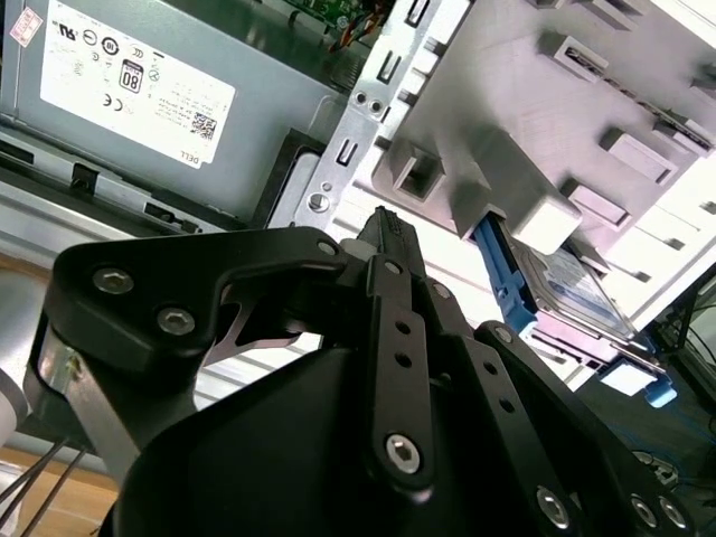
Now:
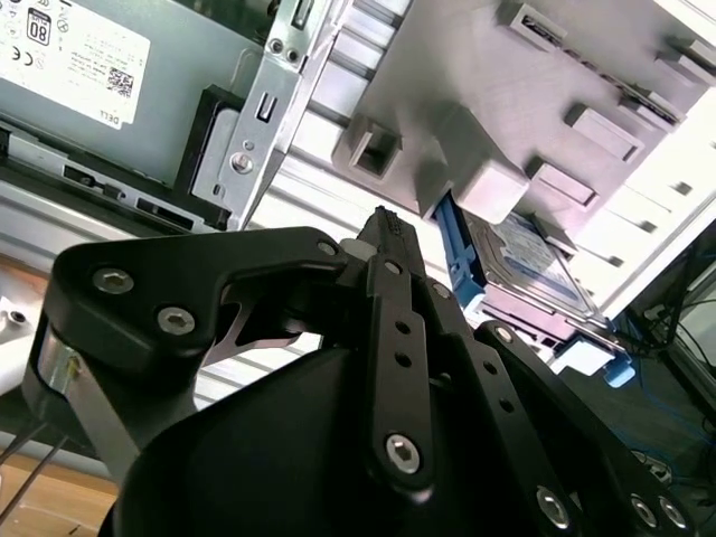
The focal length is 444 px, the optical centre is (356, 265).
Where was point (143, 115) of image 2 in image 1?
[223, 156]
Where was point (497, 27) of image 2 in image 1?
[538, 56]
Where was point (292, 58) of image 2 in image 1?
[375, 108]
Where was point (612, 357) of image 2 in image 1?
[654, 379]
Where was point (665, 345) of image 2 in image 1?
[675, 349]
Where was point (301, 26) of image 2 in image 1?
[386, 80]
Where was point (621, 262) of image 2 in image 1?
[648, 277]
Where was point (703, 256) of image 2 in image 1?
hidden
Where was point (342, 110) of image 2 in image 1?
[385, 134]
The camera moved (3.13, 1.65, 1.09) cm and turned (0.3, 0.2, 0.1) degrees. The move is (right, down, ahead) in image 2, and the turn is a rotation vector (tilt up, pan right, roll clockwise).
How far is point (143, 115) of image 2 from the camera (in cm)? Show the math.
Same point in image 1: (223, 156)
Lens distortion: small
With the camera's turn undone = (223, 156) rotated by (-0.3, -0.2, -0.1) degrees = (221, 159)
Shift in x = 221 - 143 = 78 px
Pixels from centre = 221 - 356 = -135 px
Depth = (focal length * move right - pixels from centre * move ahead) / shift = (444 * 3.13 - (-135) * 1.09) / 78 = (1389.72 - (-147.15)) / 78 = 1536.87 / 78 = 19.7 cm
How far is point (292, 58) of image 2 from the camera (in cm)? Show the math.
Same point in image 1: (375, 108)
Lens distortion: small
With the camera's turn undone = (375, 108) rotated by (-0.3, -0.2, -0.1) degrees = (373, 111)
Shift in x = 373 - 292 = 81 px
Pixels from centre = 373 - 356 = 17 px
Depth = (focal length * move right - pixels from centre * move ahead) / shift = (444 * 3.13 - 17 * 1.09) / 81 = (1389.72 - 18.53) / 81 = 1371.19 / 81 = 16.9 cm
